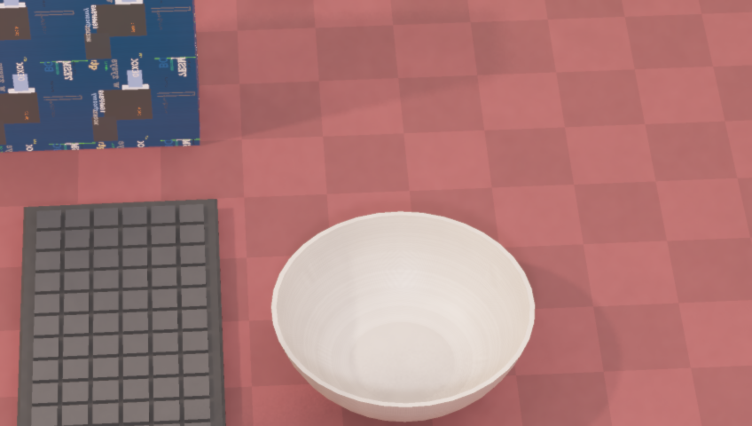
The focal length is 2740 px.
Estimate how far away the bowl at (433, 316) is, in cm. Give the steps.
Real size ~ 16.3 cm
Endpoints: (272, 316), (533, 316)
Size in pixels = 533 - 272 = 261 px
Distance = focal length * real size / size in pixels = 2740 * 16.3 / 261 = 171.1 cm
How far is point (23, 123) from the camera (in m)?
1.873
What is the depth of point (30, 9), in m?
1.799
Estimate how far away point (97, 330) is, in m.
1.756
